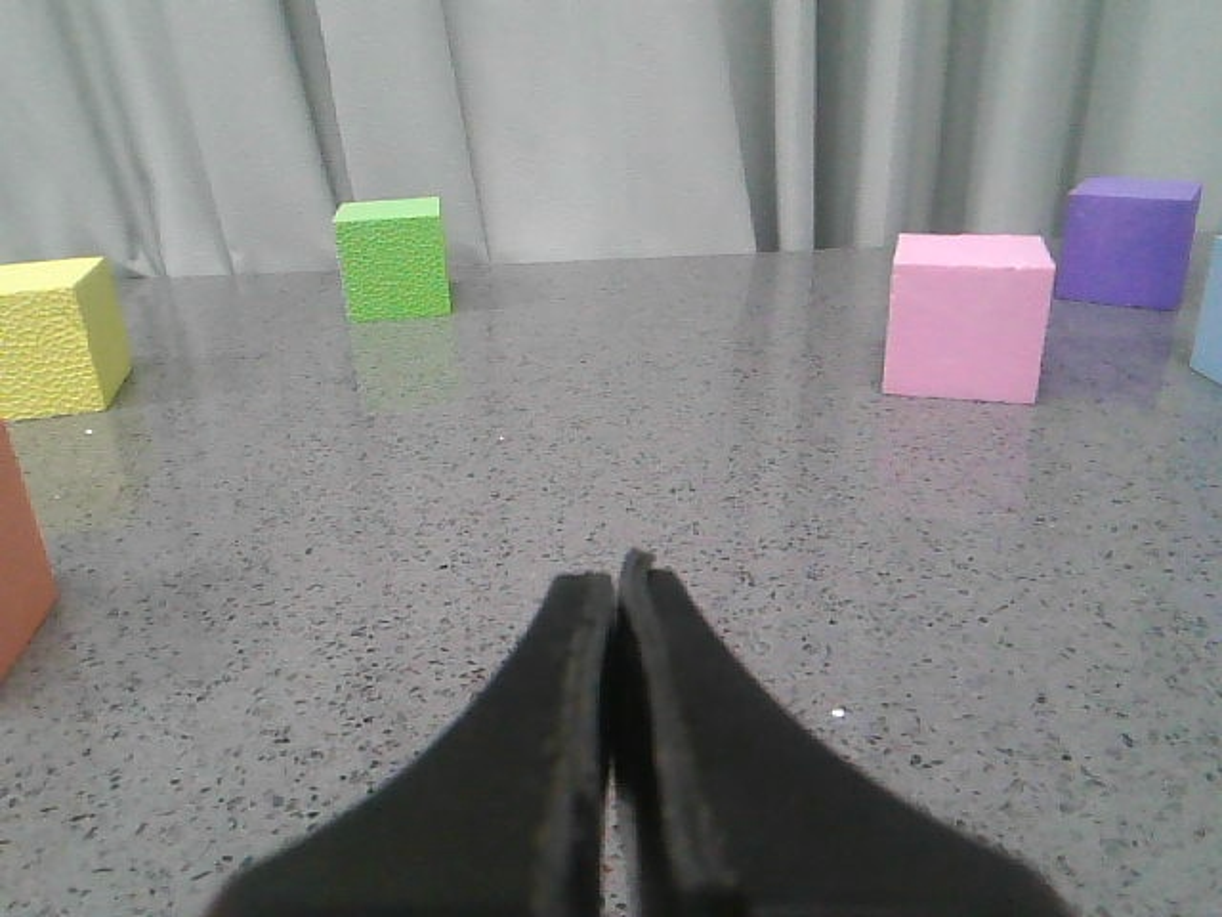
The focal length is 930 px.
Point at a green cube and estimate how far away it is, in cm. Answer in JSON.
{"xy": [396, 258], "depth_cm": 54.7}
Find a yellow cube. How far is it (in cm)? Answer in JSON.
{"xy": [58, 339], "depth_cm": 42.4}
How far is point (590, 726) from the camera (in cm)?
8.5
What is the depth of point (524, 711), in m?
0.08
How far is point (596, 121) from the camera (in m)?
0.66
